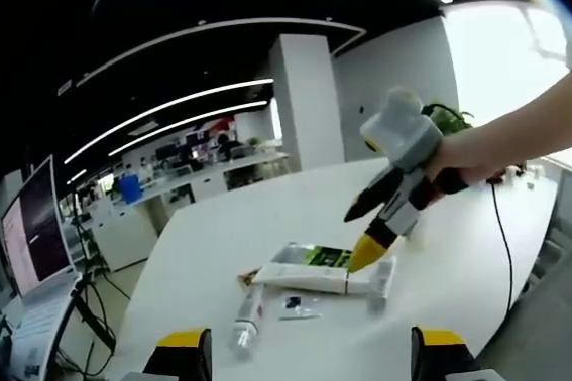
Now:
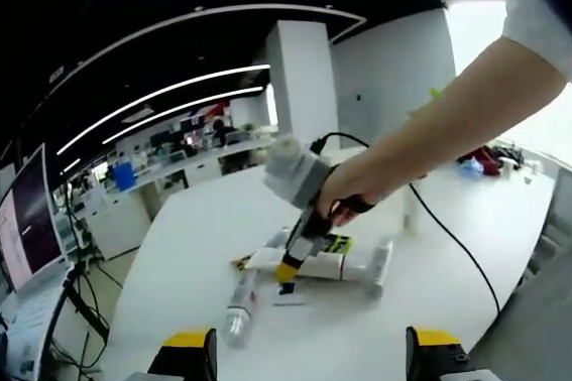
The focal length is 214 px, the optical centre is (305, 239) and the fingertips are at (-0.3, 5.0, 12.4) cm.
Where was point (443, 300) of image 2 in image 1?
[448, 310]
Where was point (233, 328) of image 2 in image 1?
[241, 340]
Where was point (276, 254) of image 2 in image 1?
[283, 269]
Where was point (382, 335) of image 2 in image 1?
[388, 346]
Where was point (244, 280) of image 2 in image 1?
[252, 294]
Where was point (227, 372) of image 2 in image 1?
out of view
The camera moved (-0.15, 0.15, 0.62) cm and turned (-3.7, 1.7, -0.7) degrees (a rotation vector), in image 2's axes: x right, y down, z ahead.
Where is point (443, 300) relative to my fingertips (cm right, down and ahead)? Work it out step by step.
Same point in image 1: (448, 310)
Lens distortion: too large to triangulate
Depth ≈ 24.6 cm
Right of the camera ≈ 19.3 cm
Down from the camera ≈ 8.6 cm
Offset = (right, down, depth) - fingertips = (19.3, 8.6, 24.6) - (-0.3, 5.0, 12.4) = (19.6, 3.6, 12.2) cm
Between the fingers? no
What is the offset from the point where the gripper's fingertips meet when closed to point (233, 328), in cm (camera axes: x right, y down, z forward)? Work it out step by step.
Same point in image 1: (241, 340)
Lens distortion: too large to triangulate
Depth ≈ 23.4 cm
Right of the camera ≈ -8.8 cm
Down from the camera ≈ 10.8 cm
Offset = (right, down, depth) - fingertips = (-8.8, 10.8, 23.4) - (-0.3, 5.0, 12.4) = (-8.5, 5.8, 11.0) cm
Between the fingers? no
